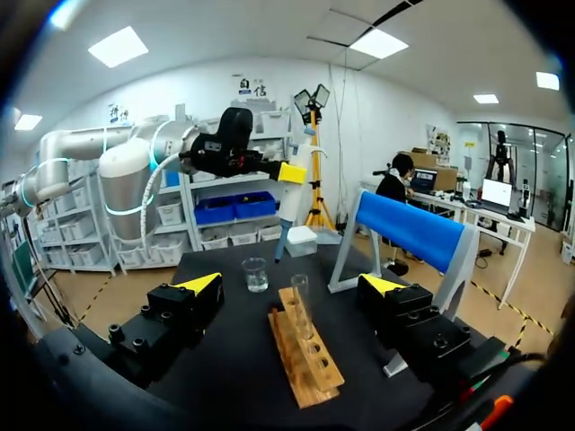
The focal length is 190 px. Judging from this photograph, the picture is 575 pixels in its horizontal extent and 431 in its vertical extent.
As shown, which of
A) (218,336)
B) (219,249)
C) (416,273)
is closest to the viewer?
(218,336)

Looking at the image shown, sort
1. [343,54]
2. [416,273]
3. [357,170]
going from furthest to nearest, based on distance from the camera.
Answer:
[357,170]
[343,54]
[416,273]

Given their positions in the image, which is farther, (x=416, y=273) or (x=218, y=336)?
(x=416, y=273)

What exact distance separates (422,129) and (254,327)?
174.56 inches

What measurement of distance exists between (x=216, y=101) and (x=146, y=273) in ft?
7.568

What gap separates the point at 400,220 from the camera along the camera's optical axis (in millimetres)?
285

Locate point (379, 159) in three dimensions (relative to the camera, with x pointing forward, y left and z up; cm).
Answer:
(288.6, -149.3, 85.0)

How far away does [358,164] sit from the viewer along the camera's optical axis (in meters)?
2.782

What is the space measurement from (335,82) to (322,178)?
5.085 feet

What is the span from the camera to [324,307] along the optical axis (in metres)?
0.416

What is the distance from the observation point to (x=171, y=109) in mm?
1834

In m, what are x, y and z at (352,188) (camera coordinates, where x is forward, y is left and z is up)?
(2.837, -0.955, 0.336)

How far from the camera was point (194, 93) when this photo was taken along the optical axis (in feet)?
6.162

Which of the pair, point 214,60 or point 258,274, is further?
point 214,60

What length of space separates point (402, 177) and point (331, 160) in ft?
4.100

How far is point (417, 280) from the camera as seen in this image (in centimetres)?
143.3

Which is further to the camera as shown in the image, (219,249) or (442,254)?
(219,249)

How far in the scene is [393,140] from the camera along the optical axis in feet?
9.509

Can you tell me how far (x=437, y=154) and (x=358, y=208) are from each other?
4.564 meters

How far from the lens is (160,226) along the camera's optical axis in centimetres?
176.4

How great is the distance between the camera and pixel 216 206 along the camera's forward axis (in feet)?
6.682

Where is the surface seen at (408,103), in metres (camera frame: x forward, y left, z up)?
(2.837, -2.355, 2.132)

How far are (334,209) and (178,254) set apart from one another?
2208mm
